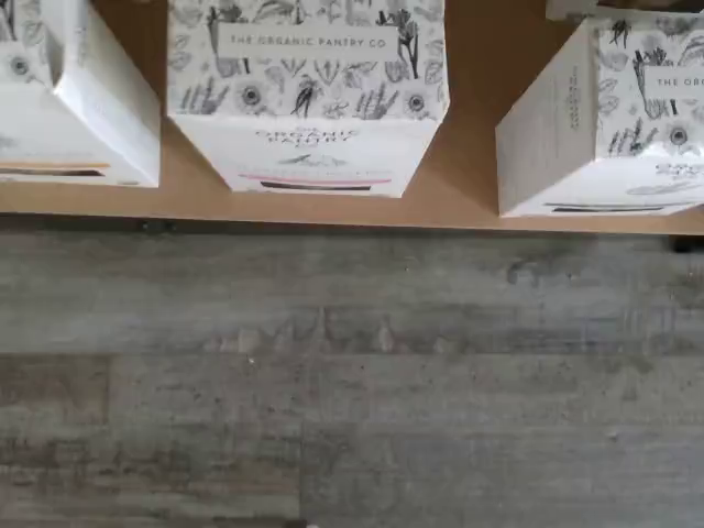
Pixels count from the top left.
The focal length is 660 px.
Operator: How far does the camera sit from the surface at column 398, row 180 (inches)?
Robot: 16.1 inches
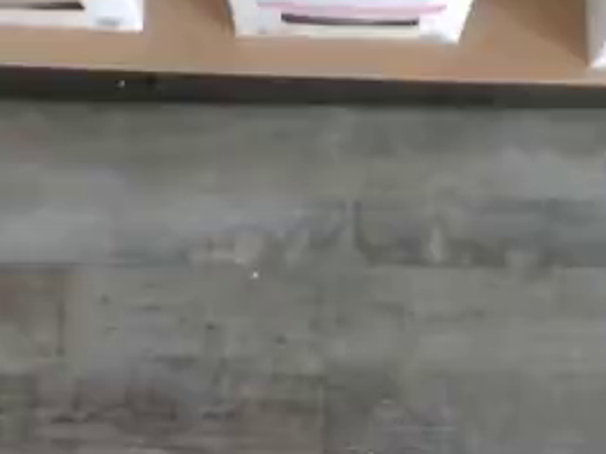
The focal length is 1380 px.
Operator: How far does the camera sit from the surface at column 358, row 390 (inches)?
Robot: 30.8 inches
